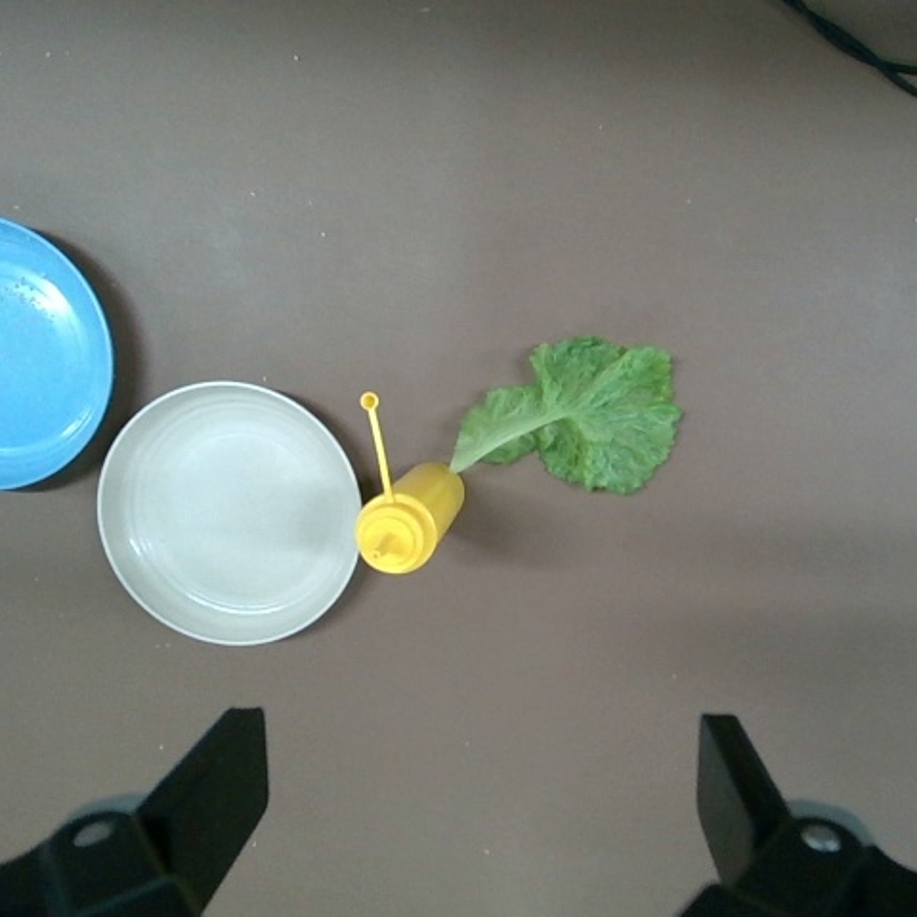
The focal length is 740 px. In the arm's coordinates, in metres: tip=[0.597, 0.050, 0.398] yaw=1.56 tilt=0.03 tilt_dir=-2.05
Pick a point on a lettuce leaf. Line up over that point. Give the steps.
Lettuce leaf: at (598, 415)
Spot straight below the gripper: (530, 485)
Gap right in the picture ≈ 0.049 m
Gap up in the picture ≈ 0.054 m
Picture right, in the arm's axes = (cos(yaw), sin(yaw)) = (cos(1.56), sin(1.56)) = (0.011, 1.000)
Picture up, in the arm's axes = (-sin(yaw), cos(yaw)) = (-1.000, 0.011)
Move = gap right × picture right + gap up × picture up = 0.049 × (0.011, 1.000) + 0.054 × (-1.000, 0.011) = (-0.053, 0.050) m
Target = tip + move = (0.597, 0.050) + (-0.053, 0.050) = (0.544, 0.100) m
Length of the move = √((-0.053)² + 0.050²) = 0.073 m
Lined up before moving (within 0.02 m)? 0.073 ≥ 0.02, so no
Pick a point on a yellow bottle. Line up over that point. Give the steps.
Yellow bottle: at (404, 524)
Spot straight below the gripper: (530, 485)
Gap right in the picture ≈ -0.068 m
Gap up in the picture ≈ -0.001 m
Picture right, in the arm's axes = (cos(yaw), sin(yaw)) = (cos(1.56), sin(1.56)) = (0.011, 1.000)
Picture up, in the arm's axes = (-sin(yaw), cos(yaw)) = (-1.000, 0.011)
Move = gap right × picture right + gap up × picture up = -0.068 × (0.011, 1.000) + (-0.001) × (-1.000, 0.011) = (0.000, -0.068) m
Target = tip + move = (0.597, 0.050) + (0.000, -0.068) = (0.597, -0.018) m
Length of the move = √(0.000² + (-0.068)²) = 0.068 m
Lined up before moving (within 0.02 m)? 0.068 ≥ 0.02, so no
